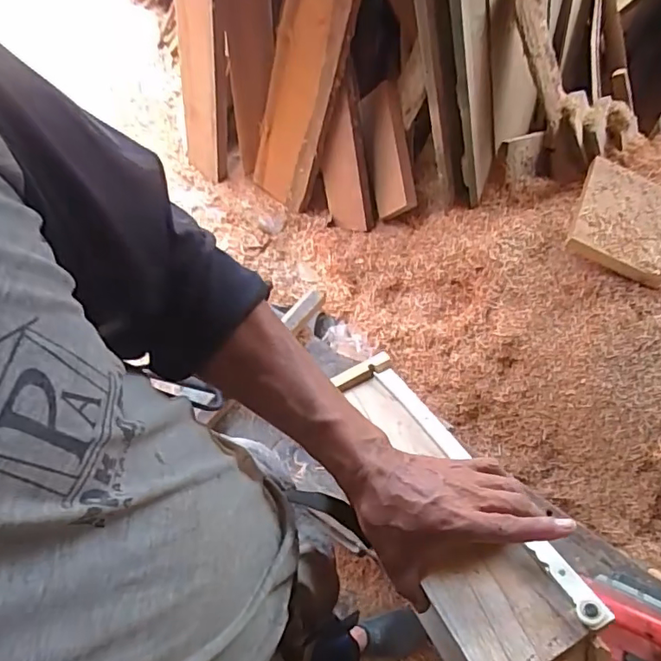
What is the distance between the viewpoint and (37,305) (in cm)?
22.7

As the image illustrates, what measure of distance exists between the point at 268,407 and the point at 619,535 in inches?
39.53

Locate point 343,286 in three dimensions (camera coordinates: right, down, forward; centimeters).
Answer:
(5.3, -11.1, 156.2)

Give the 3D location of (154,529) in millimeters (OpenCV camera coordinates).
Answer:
(-86, 102, 266)

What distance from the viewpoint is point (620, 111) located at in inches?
53.93

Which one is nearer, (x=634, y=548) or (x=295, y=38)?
(x=634, y=548)

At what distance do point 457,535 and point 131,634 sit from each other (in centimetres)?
21.0

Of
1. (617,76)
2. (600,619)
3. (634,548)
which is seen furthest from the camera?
(617,76)

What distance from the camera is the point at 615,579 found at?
0.72 metres

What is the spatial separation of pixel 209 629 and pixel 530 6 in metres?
1.29

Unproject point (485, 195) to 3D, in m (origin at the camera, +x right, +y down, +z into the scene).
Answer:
(0.427, -0.347, 1.417)

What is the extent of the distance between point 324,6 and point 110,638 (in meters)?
1.54

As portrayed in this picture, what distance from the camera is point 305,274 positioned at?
1.66 m

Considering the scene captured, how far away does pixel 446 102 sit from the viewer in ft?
4.22

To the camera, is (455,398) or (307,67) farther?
(307,67)

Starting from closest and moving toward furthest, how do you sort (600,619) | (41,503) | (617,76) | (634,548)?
(41,503) → (600,619) → (634,548) → (617,76)

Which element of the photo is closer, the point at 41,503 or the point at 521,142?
the point at 41,503

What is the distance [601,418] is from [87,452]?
109.8 centimetres

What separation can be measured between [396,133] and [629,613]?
1318 mm

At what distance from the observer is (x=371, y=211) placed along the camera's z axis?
168.7cm

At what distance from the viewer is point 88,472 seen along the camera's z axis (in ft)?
0.76

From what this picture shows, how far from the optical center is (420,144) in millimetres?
1678

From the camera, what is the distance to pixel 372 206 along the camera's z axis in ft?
5.49
